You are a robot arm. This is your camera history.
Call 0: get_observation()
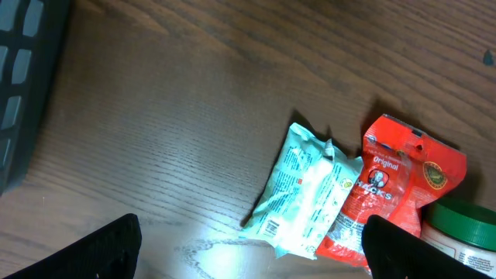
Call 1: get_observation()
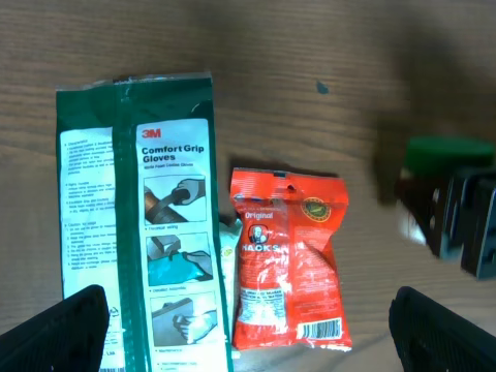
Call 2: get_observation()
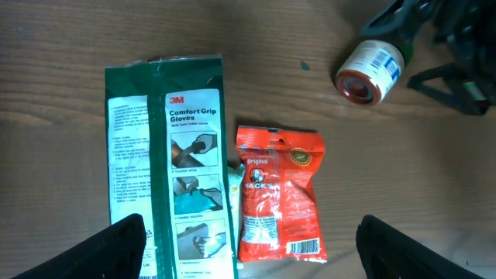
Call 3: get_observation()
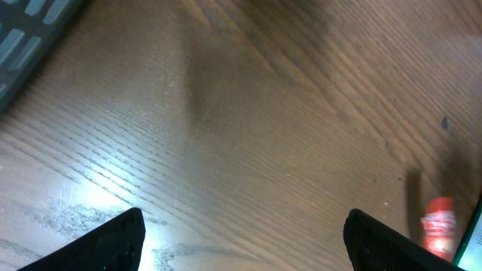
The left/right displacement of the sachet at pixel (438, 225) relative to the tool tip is 27.3 centimetres right.
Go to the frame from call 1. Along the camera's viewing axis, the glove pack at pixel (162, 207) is 27.0 centimetres out.
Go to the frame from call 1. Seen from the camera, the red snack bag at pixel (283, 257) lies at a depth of 29.2 centimetres.
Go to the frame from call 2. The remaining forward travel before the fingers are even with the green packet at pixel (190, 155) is 16.4 centimetres.
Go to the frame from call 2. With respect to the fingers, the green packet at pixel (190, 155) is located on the left.
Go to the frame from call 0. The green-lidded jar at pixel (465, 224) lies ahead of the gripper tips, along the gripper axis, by 9.8 centimetres.
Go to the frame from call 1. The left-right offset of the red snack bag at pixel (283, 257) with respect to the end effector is 3.2 centimetres right.
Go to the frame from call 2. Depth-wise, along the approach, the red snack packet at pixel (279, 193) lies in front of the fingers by 16.5 centimetres.
